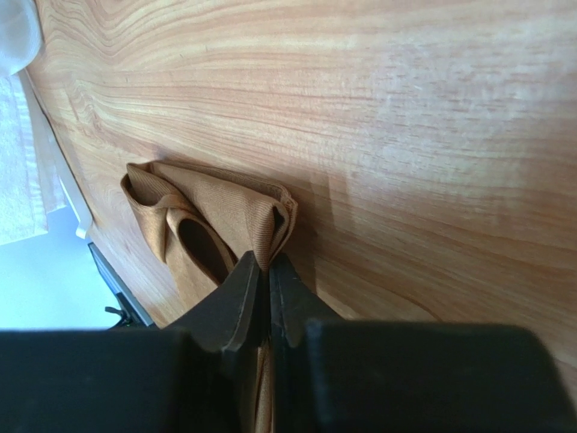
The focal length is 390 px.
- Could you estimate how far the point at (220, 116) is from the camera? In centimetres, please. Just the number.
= 15.8
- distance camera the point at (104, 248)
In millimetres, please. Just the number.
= 631
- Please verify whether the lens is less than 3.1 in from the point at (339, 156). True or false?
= False
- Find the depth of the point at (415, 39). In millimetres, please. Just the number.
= 82
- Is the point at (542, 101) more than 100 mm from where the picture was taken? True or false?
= False
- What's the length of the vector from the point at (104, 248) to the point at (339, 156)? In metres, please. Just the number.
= 0.614
